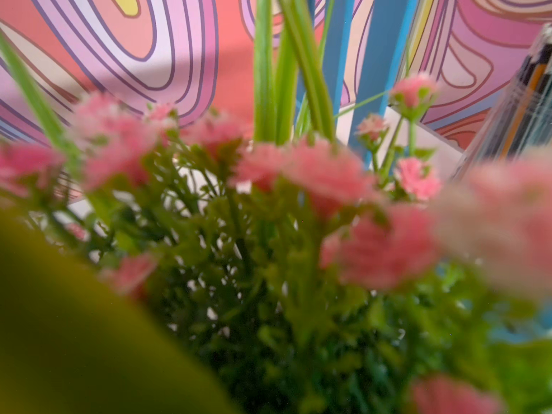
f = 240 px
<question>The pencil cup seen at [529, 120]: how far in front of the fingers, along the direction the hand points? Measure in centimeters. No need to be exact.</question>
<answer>approx. 17 centimeters</answer>
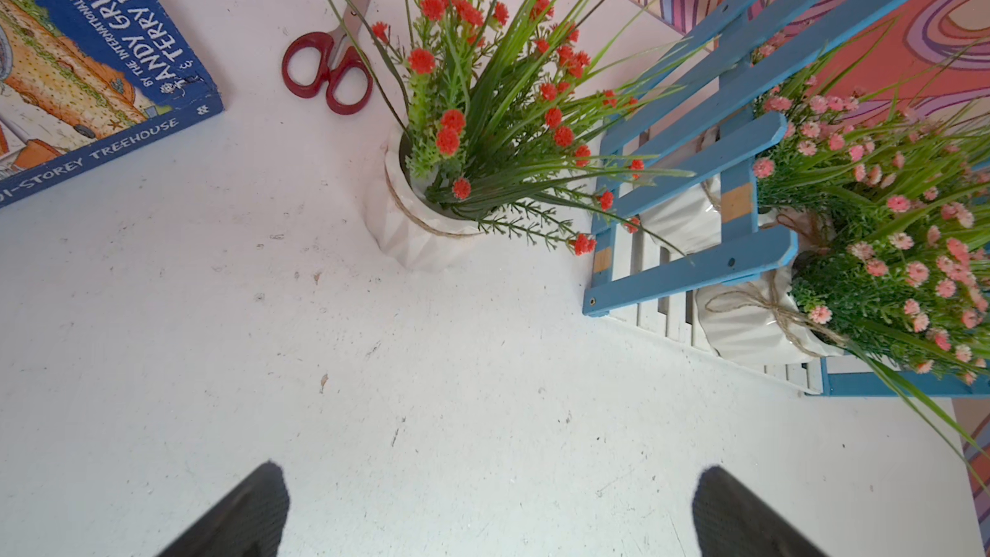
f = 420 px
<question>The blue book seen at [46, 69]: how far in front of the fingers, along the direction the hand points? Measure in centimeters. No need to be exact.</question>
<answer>approx. 18 centimeters</answer>
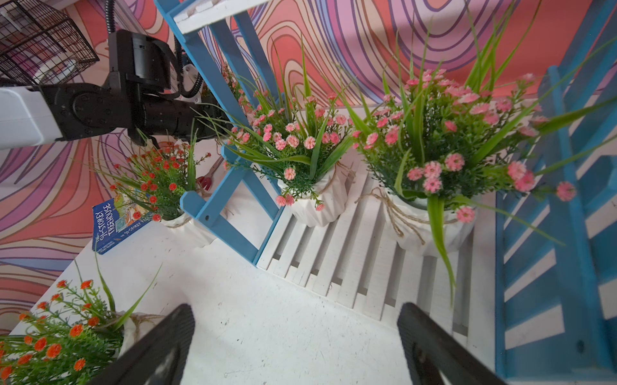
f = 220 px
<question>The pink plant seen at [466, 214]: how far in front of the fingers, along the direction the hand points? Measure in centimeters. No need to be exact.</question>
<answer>approx. 6 centimeters</answer>
